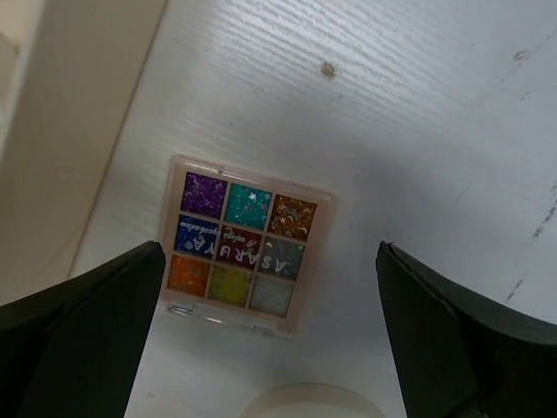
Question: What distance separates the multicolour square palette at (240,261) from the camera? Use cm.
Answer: 18.1 cm

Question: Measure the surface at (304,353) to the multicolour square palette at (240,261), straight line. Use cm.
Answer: 5.7 cm

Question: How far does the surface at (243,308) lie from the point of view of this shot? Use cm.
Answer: 18.9 cm

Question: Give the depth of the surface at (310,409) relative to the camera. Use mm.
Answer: 190 mm

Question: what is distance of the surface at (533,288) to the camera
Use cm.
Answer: 17.7 cm

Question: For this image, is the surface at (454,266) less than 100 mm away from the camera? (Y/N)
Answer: N

